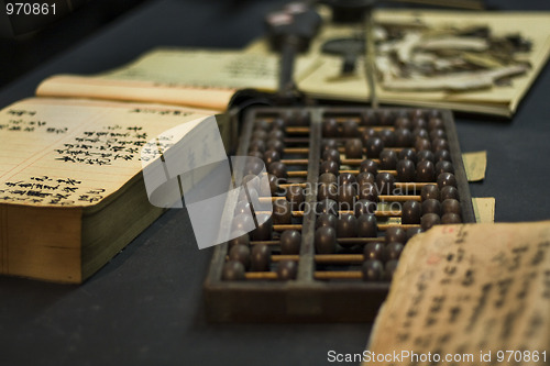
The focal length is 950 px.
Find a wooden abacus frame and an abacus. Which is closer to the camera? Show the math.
Wooden abacus frame: at (307, 280), depth ≈ 70.6 cm
Abacus: at (334, 210), depth ≈ 80.7 cm
Compare the depths: 70.6 < 80.7
Closer to the camera: wooden abacus frame
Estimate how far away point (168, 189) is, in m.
0.866
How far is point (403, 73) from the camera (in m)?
1.135
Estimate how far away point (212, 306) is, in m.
0.710
